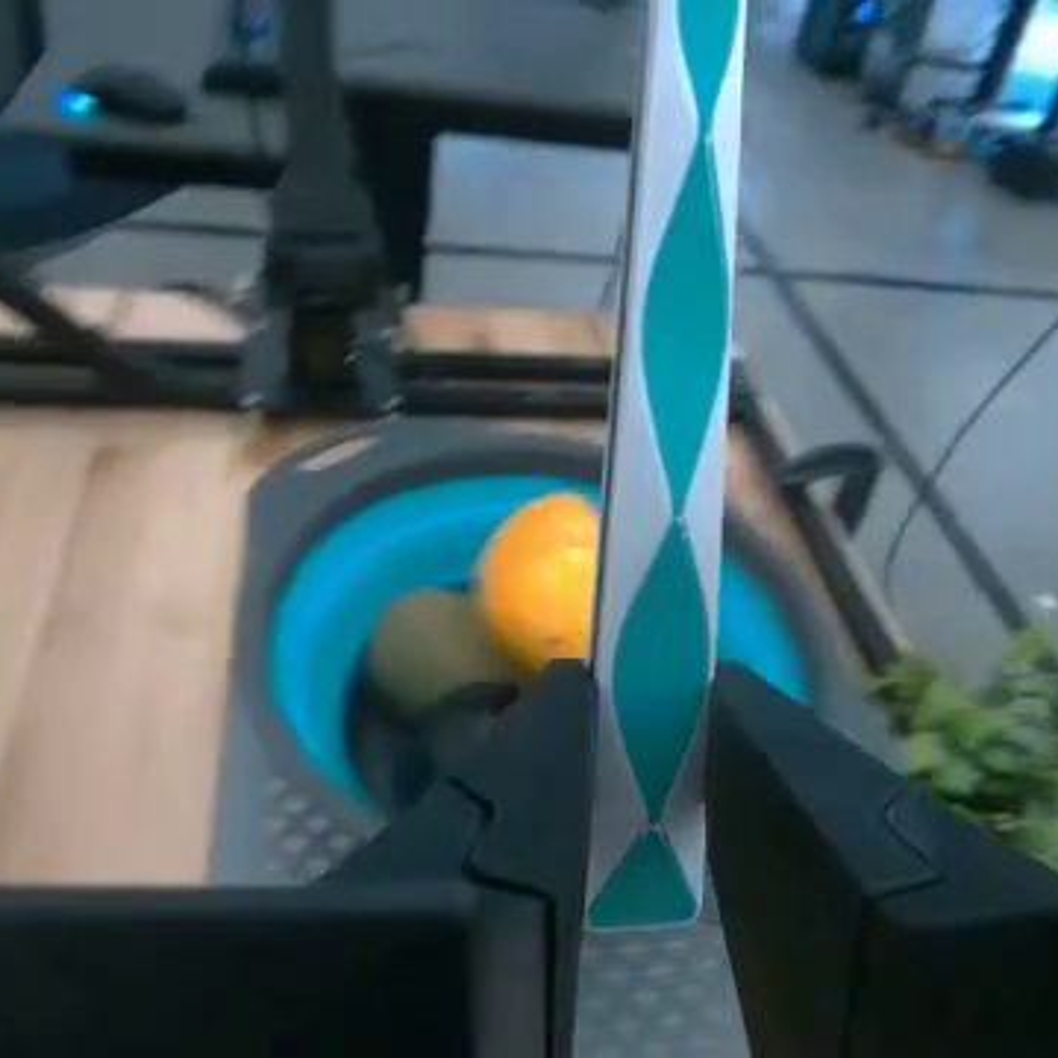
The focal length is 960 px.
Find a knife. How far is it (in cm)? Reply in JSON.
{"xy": [665, 351], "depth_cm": 9.6}
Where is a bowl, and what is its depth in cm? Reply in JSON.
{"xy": [312, 636], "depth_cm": 33.1}
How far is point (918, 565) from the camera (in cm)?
215.0
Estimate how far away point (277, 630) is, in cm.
30.8
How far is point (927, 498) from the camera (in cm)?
234.5
